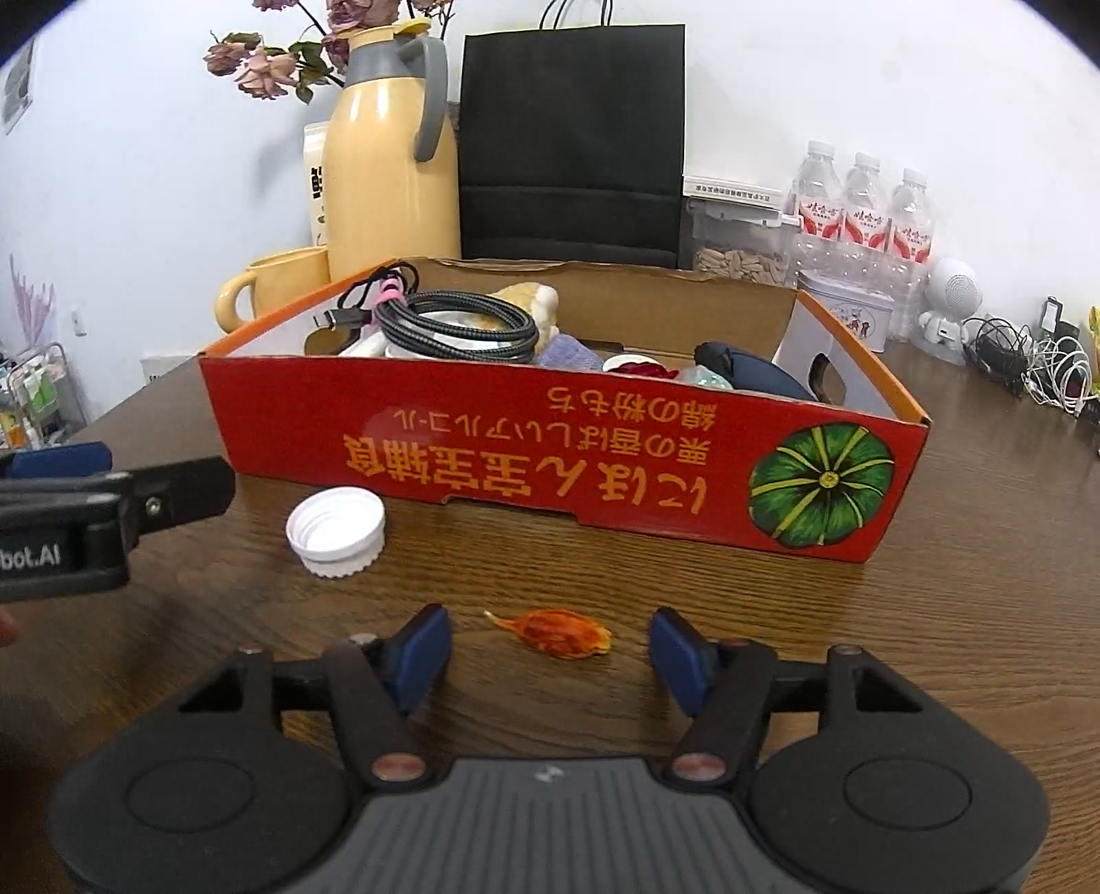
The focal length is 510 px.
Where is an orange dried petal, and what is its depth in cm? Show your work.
Pixel: (557, 633)
Edges: (547, 608), (547, 655)
Apparent size = 655 - 608 = 47 px
Physical size: about 1.5 cm
Distance from the camera = focal length * physical size / apparent size = 510 * 1.5 / 47 = 16.3 cm
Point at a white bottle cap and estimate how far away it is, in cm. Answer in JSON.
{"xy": [337, 530], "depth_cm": 18.7}
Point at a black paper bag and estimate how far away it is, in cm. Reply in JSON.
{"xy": [575, 138], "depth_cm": 44.6}
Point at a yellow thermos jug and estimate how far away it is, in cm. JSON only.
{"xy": [389, 159], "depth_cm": 37.0}
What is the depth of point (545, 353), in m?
0.311
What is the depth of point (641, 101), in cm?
39.9
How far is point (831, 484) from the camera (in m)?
0.174
